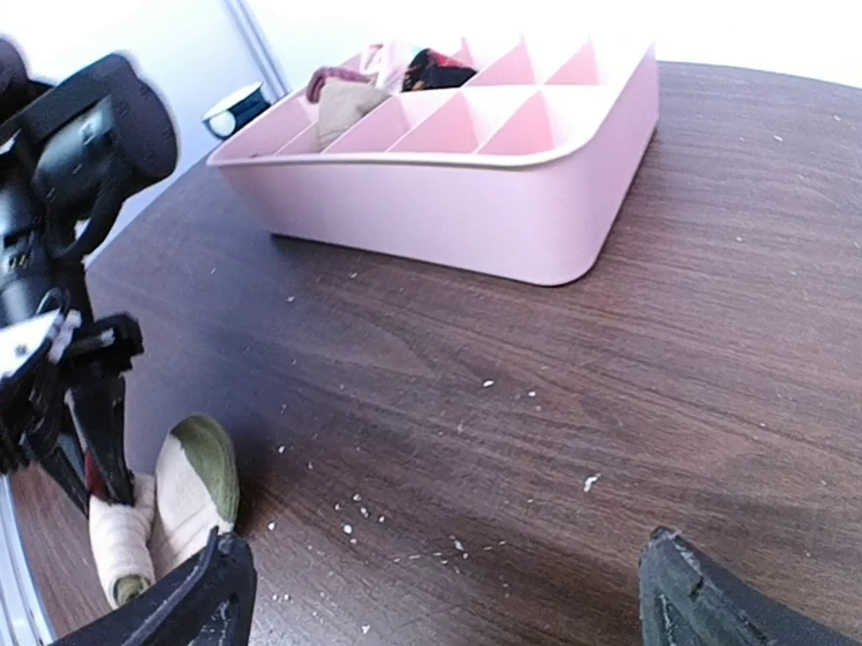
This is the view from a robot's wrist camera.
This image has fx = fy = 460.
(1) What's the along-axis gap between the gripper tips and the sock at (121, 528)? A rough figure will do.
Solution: 5 centimetres
